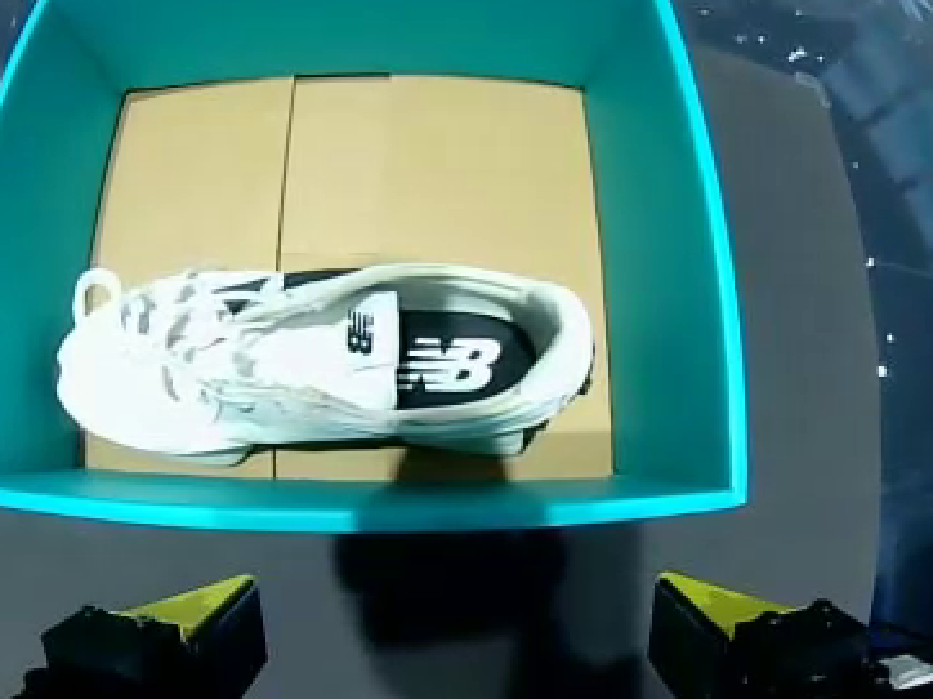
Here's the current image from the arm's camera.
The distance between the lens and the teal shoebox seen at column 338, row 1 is 264 mm.
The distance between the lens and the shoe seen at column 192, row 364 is 230 mm.
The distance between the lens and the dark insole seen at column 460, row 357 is 288 mm.
